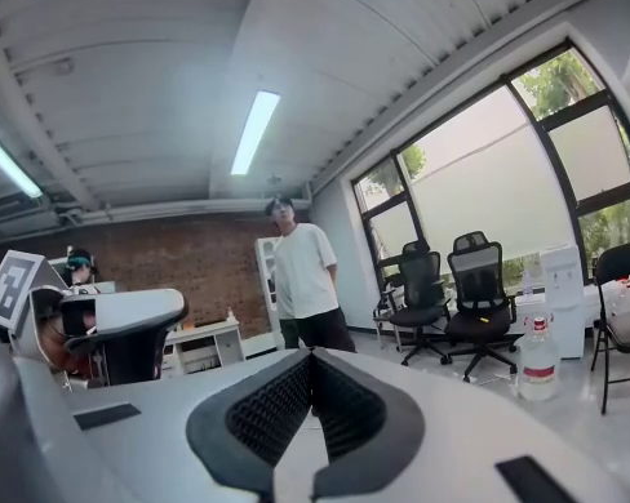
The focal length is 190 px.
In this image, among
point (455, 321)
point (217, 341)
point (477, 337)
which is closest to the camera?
point (477, 337)

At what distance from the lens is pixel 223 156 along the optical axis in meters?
2.201

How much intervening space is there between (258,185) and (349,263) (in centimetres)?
199.1

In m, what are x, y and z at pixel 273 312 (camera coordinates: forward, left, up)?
(2.806, 0.628, -0.922)

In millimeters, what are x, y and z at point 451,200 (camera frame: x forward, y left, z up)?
(1921, -1544, 581)

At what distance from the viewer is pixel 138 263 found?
219.9 centimetres

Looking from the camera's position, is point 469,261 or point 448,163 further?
point 448,163

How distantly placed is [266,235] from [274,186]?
35.40 inches

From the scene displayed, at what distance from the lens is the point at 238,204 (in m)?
2.774

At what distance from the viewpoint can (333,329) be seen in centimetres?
124.0

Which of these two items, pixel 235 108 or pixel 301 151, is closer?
pixel 235 108

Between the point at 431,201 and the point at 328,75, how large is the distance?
1.781 m

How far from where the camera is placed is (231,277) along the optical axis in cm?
280.5

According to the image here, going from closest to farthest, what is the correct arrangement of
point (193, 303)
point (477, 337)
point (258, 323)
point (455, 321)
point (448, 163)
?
point (477, 337) → point (455, 321) → point (448, 163) → point (193, 303) → point (258, 323)

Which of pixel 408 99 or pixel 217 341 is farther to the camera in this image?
pixel 217 341

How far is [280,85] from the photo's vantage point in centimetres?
146.1

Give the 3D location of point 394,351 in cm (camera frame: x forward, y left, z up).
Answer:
(200.5, -91.4, -114.7)

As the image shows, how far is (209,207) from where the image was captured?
2533mm

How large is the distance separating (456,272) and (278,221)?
1.626 metres

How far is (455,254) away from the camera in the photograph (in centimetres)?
158.1

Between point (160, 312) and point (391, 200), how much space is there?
283.3cm

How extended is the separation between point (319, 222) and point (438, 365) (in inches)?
110.83

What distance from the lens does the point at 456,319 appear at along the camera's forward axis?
4.466 ft
